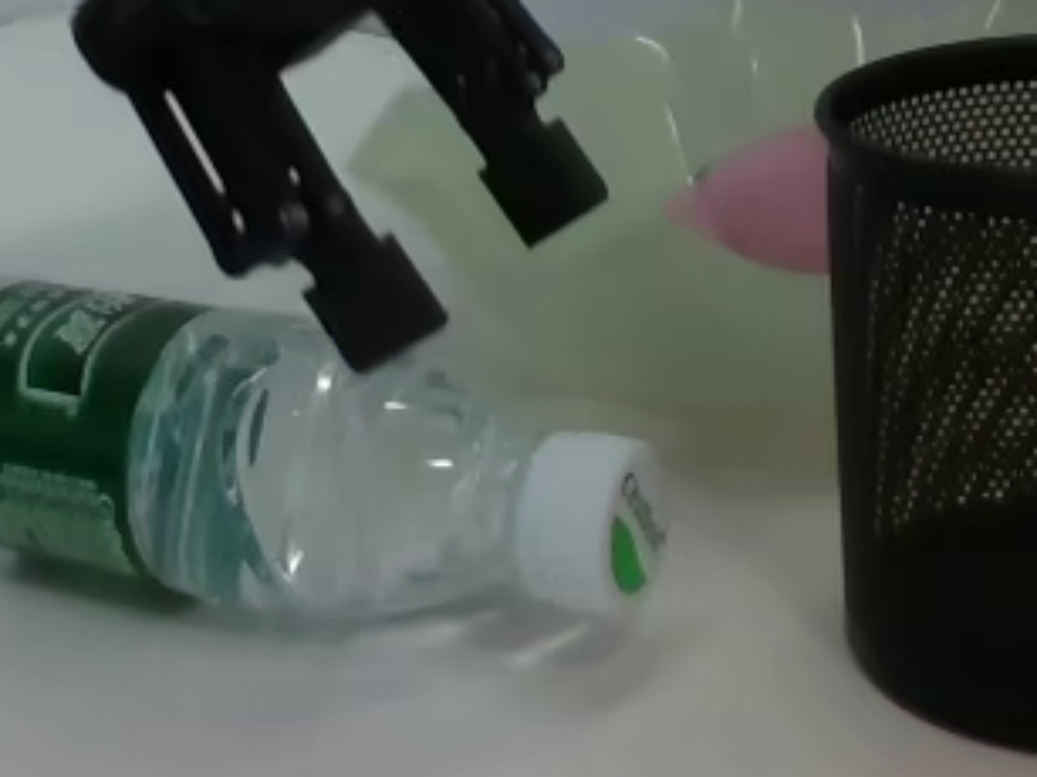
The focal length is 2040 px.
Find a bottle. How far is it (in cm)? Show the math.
Pixel: (187, 447)
Opposite edges: (237, 607), (288, 318)
Span in pixels = sqrt((288 - 237)^2 + (607 - 318)^2) = 293 px
True span: about 5.8 cm
Depth = focal length * true span / span in pixels = 2040 * 5.8 / 293 = 40.4 cm
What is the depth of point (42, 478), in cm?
41.5
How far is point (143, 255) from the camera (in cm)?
64.7
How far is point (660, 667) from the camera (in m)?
0.39
